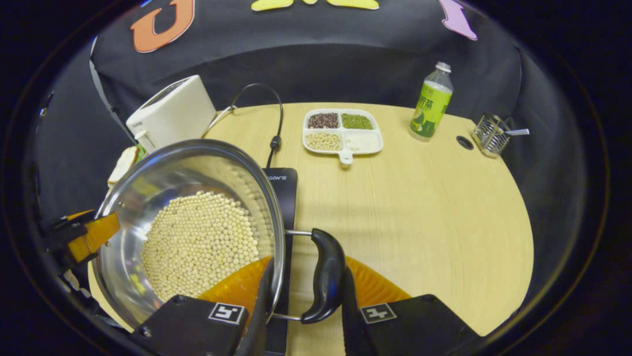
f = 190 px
the cooktop at (282, 188) camera distance (centimetres): 23.4
the wooden table at (423, 217) depth value (centimetres): 26.4
estimated depth of the green bottle at (431, 103) (centimetres): 30.0
